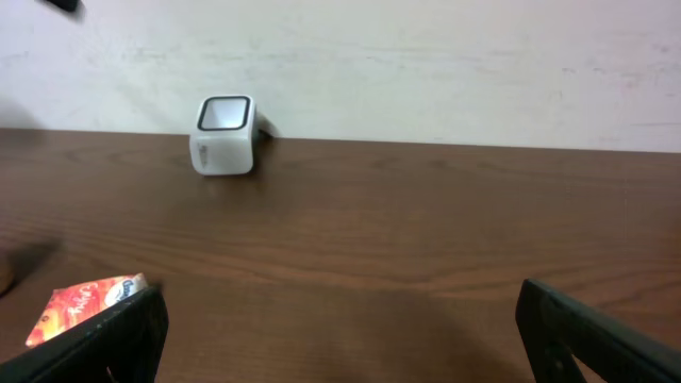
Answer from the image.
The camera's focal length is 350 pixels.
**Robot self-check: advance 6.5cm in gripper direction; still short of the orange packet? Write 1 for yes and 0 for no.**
1

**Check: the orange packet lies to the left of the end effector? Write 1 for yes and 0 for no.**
1

